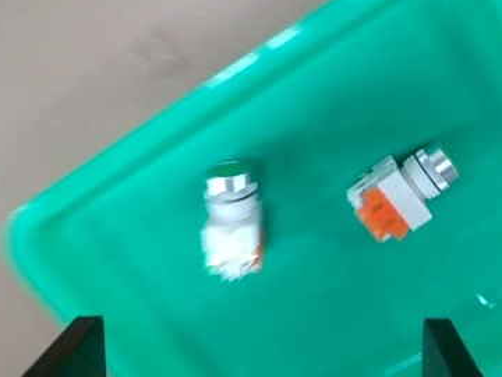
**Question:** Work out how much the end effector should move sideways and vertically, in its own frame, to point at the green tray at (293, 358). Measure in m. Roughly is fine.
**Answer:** 0.01 m right and 0.12 m down

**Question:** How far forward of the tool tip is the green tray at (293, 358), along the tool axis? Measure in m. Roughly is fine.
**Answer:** 0.20 m

